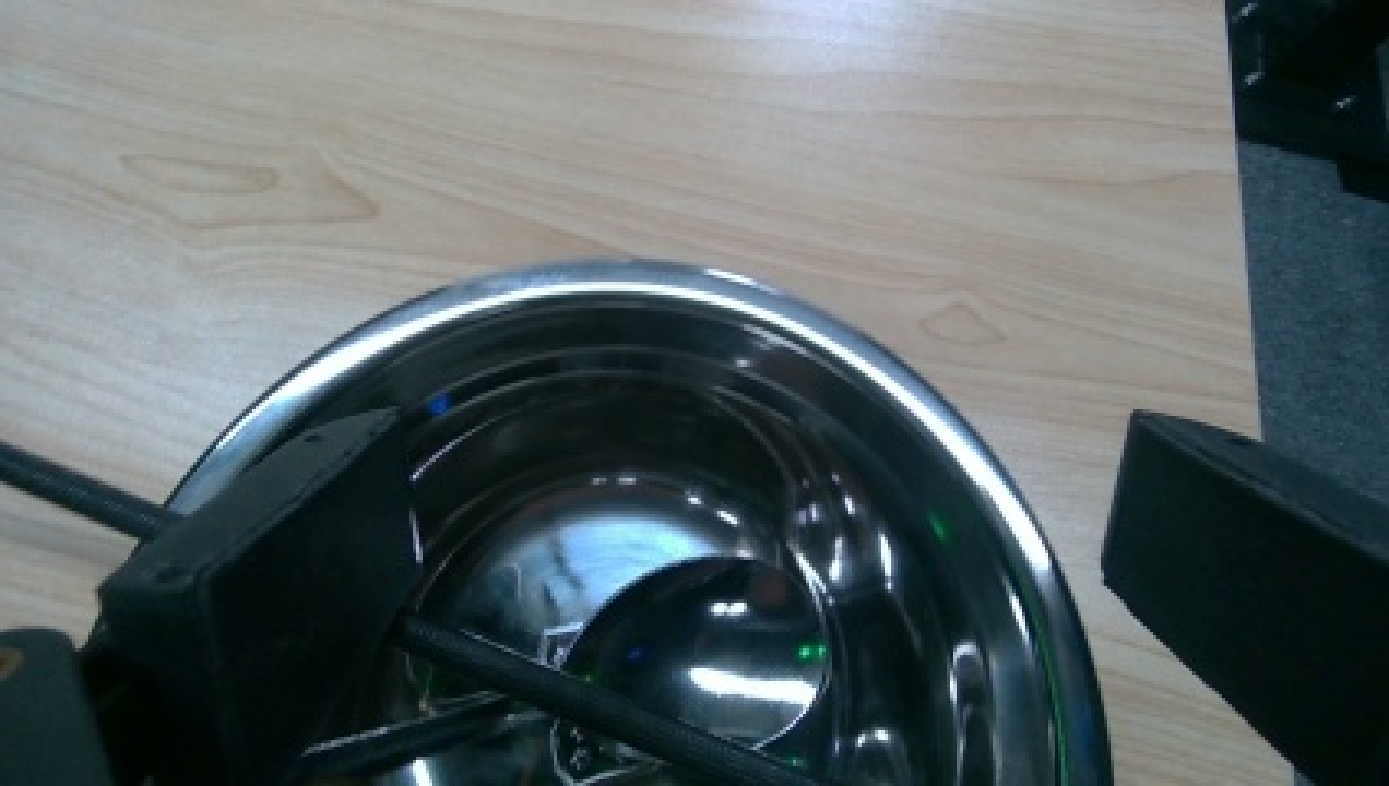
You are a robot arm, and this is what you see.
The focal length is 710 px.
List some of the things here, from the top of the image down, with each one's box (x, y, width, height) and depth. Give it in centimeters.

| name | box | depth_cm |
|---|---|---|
| shiny metal bowl | [170, 262, 941, 524] | 13.5 |
| round metal ladle | [550, 557, 279, 226] | 12.8 |

